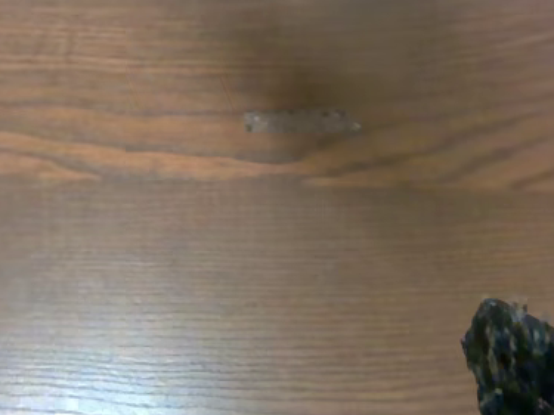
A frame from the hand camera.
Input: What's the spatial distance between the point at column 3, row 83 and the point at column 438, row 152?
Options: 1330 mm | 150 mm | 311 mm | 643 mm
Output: 311 mm
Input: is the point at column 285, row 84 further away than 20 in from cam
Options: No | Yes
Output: No
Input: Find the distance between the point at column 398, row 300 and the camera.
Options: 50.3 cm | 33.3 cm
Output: 33.3 cm
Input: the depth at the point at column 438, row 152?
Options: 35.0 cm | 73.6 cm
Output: 35.0 cm
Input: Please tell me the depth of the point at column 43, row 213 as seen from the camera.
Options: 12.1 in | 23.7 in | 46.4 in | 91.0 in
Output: 12.1 in
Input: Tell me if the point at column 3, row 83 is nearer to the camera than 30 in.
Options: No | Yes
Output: Yes
